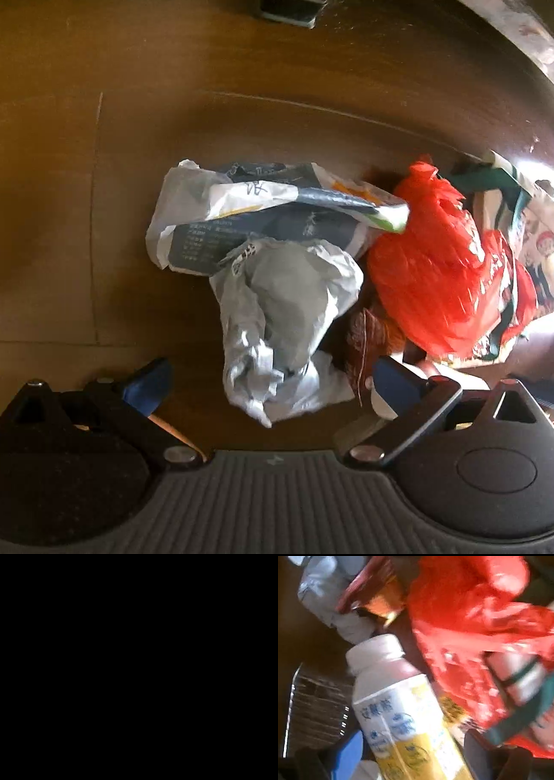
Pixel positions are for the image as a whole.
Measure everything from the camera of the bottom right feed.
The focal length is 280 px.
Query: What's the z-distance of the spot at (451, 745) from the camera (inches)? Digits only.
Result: 7.5
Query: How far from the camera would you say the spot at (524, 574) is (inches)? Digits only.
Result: 7.2
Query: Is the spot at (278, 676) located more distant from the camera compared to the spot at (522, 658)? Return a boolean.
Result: True
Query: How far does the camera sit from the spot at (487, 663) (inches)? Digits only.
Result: 7.6
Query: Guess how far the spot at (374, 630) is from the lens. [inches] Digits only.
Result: 8.7
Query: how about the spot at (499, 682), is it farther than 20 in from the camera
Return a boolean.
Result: False
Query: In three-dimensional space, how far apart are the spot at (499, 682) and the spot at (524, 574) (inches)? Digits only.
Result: 3.2
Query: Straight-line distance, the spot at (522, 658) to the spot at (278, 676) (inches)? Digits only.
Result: 8.6
